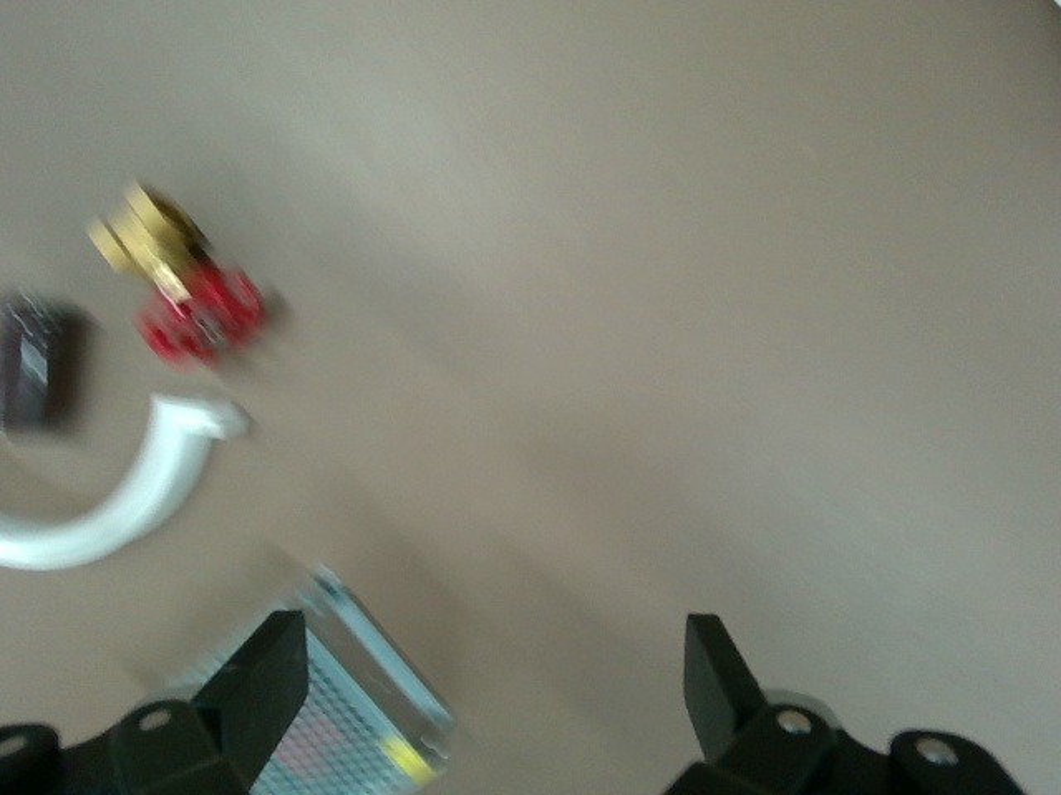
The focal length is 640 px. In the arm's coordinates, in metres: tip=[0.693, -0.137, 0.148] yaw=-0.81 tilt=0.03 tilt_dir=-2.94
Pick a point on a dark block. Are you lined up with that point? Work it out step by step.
Dark block: at (35, 366)
Spot straight below the gripper: (520, 495)
Offset right in the image ≈ -0.222 m
Offset up in the image ≈ 0.070 m
Image right, in the arm's axes = (cos(yaw), sin(yaw)) = (cos(-0.81), sin(-0.81)) = (0.689, -0.724)
Image up, in the arm's axes = (-sin(yaw), cos(yaw)) = (0.724, 0.689)
Move = offset right × image right + offset up × image up = -0.222 × (0.689, -0.724) + 0.070 × (0.724, 0.689) = (-0.102, 0.209) m
Goal = tip + move = (0.693, -0.137) + (-0.102, 0.209) = (0.591, 0.072) m
Distance to move = √((-0.102)² + 0.209²) = 0.233 m
Lined up (within 0.02 m)? 0.233 ≥ 0.02, so no
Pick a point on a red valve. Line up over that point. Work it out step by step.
Red valve: at (181, 298)
Spot straight below the gripper: (520, 495)
Offset right in the image ≈ -0.138 m
Offset up in the image ≈ 0.097 m
Image right, in the arm's axes = (cos(yaw), sin(yaw)) = (cos(-0.81), sin(-0.81)) = (0.689, -0.724)
Image up, in the arm's axes = (-sin(yaw), cos(yaw)) = (0.724, 0.689)
Move = offset right × image right + offset up × image up = -0.138 × (0.689, -0.724) + 0.097 × (0.724, 0.689) = (-0.025, 0.167) m
Goal = tip + move = (0.693, -0.137) + (-0.025, 0.167) = (0.668, 0.030) m
Distance to move = √((-0.025)² + 0.167²) = 0.169 m
Lined up before the move (within 0.02 m)? 0.169 ≥ 0.02, so no
